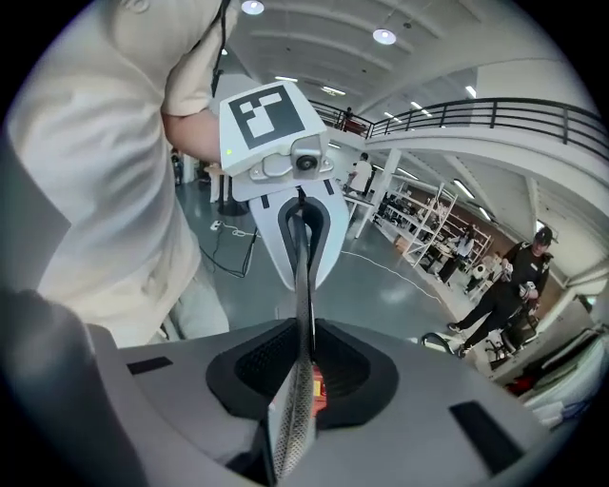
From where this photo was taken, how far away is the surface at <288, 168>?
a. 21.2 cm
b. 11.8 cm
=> b
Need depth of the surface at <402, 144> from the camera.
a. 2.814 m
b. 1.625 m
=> a
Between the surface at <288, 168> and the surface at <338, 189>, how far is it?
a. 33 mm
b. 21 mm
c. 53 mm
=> c
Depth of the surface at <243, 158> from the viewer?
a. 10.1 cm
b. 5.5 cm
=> a
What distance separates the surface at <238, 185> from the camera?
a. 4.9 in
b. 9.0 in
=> a
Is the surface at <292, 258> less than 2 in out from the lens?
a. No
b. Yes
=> a
